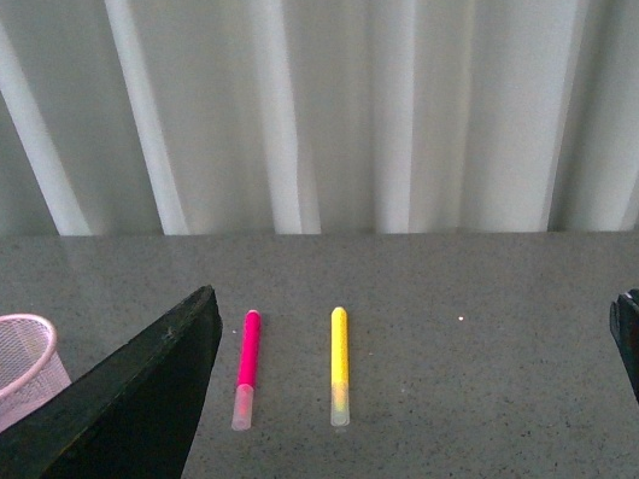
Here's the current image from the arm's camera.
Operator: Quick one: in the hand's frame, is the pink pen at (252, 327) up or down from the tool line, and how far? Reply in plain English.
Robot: The gripper's vertical error to the pink pen at (252, 327), expressed in its own frame, is 28.5 centimeters down.
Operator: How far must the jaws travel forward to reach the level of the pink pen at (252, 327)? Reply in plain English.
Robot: The approach-axis offset between the TCP and the pink pen at (252, 327) is 27.3 centimeters.
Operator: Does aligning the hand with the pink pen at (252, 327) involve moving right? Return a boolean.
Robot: false
